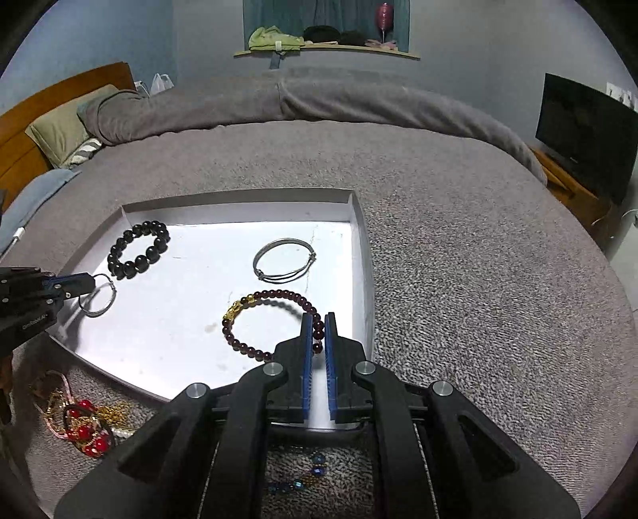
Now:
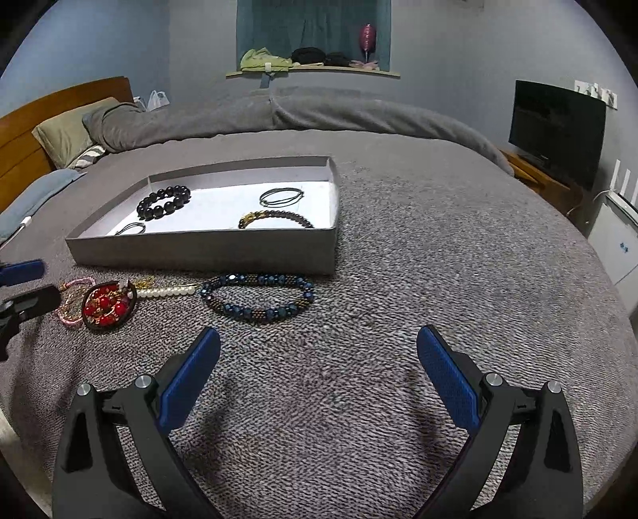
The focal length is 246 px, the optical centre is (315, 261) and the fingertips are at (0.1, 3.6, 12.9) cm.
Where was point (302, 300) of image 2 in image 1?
[309, 476]
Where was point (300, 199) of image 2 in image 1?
[310, 267]
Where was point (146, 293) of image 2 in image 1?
[123, 434]
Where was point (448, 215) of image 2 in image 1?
[506, 297]
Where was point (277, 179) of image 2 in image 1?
[281, 217]
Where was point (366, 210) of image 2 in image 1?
[405, 297]
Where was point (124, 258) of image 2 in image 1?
[90, 370]
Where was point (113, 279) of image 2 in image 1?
[85, 391]
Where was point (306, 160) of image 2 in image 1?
[320, 194]
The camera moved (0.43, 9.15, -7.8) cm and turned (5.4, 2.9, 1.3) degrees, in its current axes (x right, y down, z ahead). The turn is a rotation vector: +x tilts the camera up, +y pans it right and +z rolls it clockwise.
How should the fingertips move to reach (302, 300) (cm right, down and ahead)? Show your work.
Same point in image 1: (309, 476)
Lens distortion: too large to triangulate
Depth ≈ 15.6 cm
Right of the camera = (x - centre x) · depth / focal length = (302 - 315) · 15.6 / 246 = -0.8 cm
Down from the camera = (y - centre y) · depth / focal length = (300 - 261) · 15.6 / 246 = 2.5 cm
From the fingertips = (right, down, depth) - fingertips = (-0.8, 2.5, 15.6) - (0.1, 3.6, 12.9) = (-0.9, -1.1, 2.7) cm
Between the fingers? no
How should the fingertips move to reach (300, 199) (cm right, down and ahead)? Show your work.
Same point in image 1: (310, 267)
Lens distortion: small
Corrected for the turn = (310, 267) rotated by (-5.4, -2.9, -1.3) degrees = (298, 291)
Disparity in y = 291 - 199 = 92 px
Pixels from centre = 291 - 261 = 30 px
Depth = (focal length · move down - pixels from centre · move ahead) / disparity = (246 · 9.15 - 30 · (-7.8)) / 92 = (2250.9 - (-234)) / 92 = 2484.9 / 92 = 27.0 cm
Right of the camera ≈ -1.8 cm
Down from the camera ≈ -7.0 cm
From the fingertips = (right, down, depth) - fingertips = (-1.8, -7.0, 27.0) - (0.1, 3.6, 12.9) = (-1.9, -10.6, 14.1) cm
Between the fingers? no
